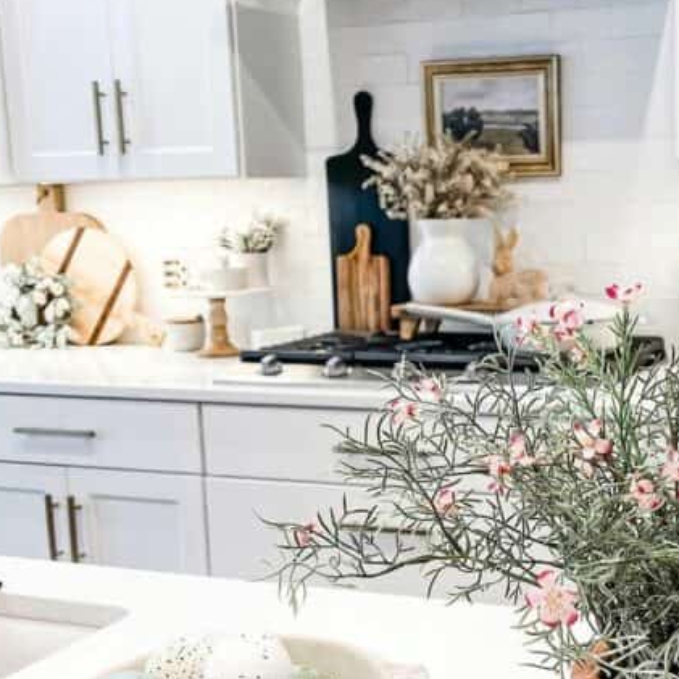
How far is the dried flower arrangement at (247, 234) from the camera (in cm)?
351.2
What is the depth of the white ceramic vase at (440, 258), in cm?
312.7
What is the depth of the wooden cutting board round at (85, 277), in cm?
370.1
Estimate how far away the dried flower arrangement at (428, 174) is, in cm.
309.4
